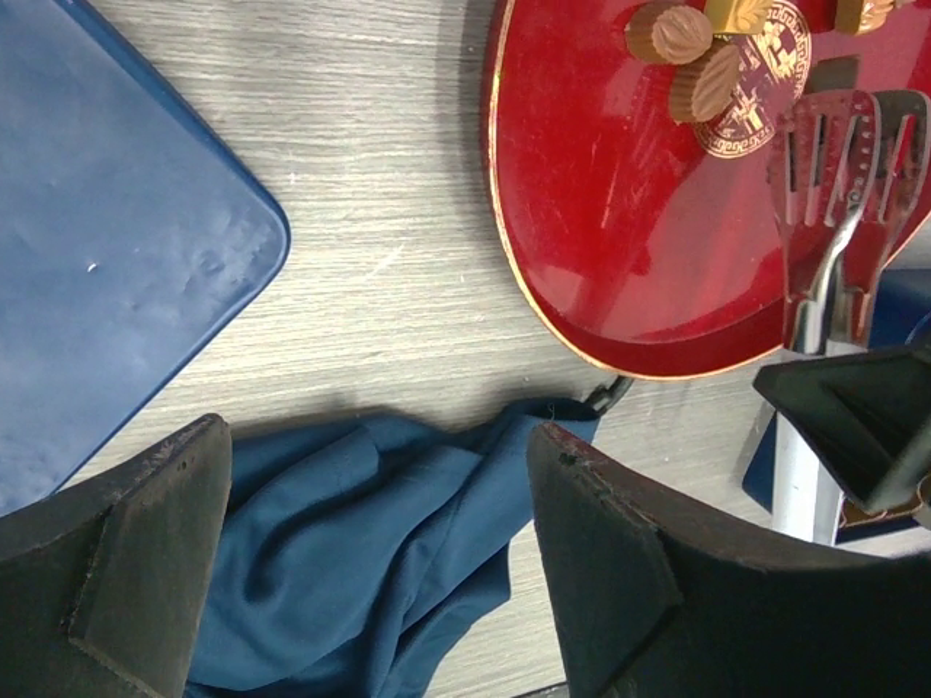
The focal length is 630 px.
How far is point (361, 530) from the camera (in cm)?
30.1
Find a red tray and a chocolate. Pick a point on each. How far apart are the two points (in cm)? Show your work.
Red tray: at (629, 192), depth ≈ 30.7 cm
Chocolate: at (675, 32), depth ≈ 25.8 cm
Offset across the image ≈ 5.4 cm
Depth offset = 30.7 − 25.8 = 4.9 cm
Straight-line distance = √(offset across the image² + depth offset²) = √(5.4² + 4.9²) = 7.3 cm
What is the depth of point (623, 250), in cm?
32.3
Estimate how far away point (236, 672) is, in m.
0.299
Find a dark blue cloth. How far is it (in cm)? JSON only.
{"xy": [380, 505], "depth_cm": 30.1}
